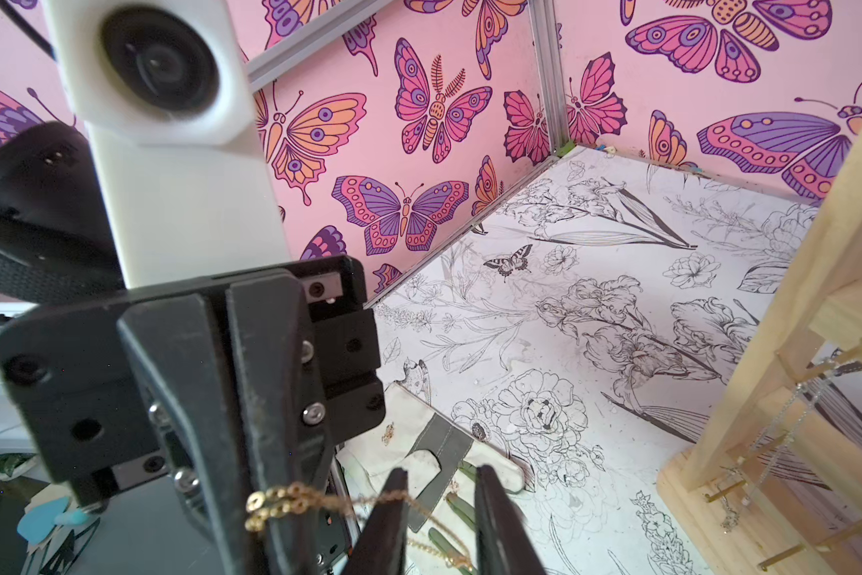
Does the left half of the photo contain less or more of the light wooden stand seen at x=826, y=305 than the right half?
a: less
b: more
Answer: a
Hit the light wooden stand seen at x=826, y=305 from its left side, as seen in the image: would it move toward the picture's middle?
a: yes
b: no
Answer: b
